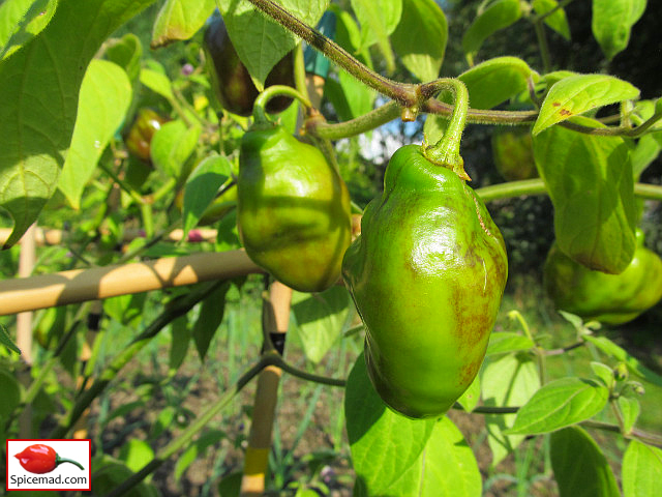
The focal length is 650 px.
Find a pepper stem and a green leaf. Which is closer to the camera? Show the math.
Pepper stem: at (453, 128), depth ≈ 14.7 cm
Green leaf: at (590, 195), depth ≈ 21.2 cm
Comparison: 14.7 < 21.2
Closer to the camera: pepper stem
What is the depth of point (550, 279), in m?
0.276
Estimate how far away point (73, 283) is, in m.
0.176
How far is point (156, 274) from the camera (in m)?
0.189
